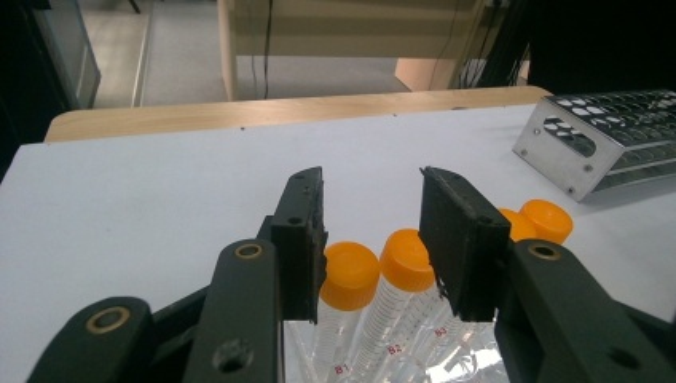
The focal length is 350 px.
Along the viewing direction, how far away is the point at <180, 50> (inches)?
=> 90.4 in
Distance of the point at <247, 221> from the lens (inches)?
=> 11.2 in
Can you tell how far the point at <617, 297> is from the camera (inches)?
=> 10.9 in
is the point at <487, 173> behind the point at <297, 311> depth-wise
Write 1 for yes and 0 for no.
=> 1
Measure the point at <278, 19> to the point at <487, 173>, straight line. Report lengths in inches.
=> 51.0 in
